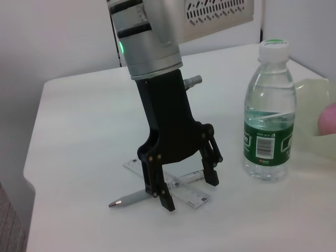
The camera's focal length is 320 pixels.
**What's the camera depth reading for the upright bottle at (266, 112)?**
0.369 metres, roughly.

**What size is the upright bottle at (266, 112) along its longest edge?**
It comes to about 0.177 metres.

